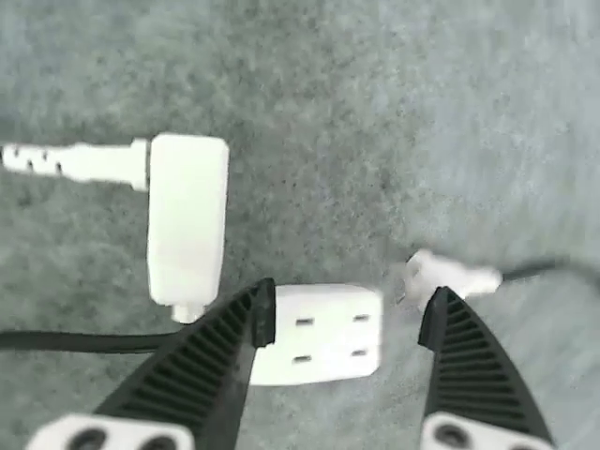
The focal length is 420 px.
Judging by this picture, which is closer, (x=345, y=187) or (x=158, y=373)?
(x=158, y=373)

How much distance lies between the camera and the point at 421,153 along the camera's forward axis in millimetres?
180

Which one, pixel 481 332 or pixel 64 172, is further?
pixel 64 172

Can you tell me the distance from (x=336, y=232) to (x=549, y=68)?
132 millimetres

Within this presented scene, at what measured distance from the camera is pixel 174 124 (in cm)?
14.9

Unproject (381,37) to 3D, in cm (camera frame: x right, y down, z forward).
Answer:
(3.4, -7.5, 17.3)

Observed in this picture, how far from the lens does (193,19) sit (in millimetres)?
150

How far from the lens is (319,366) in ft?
0.517

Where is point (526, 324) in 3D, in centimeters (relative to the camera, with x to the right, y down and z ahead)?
(10.7, 4.8, 20.0)

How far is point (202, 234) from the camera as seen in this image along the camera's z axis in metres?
0.131

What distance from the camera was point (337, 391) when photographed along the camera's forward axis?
17.0cm

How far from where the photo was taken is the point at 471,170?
188mm

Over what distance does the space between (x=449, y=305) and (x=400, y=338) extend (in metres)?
0.069

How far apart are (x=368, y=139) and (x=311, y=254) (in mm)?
52

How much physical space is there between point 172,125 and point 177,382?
92mm

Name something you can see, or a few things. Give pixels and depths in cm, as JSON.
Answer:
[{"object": "white boxy housing", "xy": [188, 221], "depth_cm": 12.9}, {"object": "four-slot socket", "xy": [324, 338], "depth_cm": 15.7}]

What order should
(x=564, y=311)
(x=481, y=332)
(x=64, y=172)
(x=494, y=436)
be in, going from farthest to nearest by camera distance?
(x=564, y=311) > (x=64, y=172) > (x=481, y=332) > (x=494, y=436)

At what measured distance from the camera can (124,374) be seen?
146mm
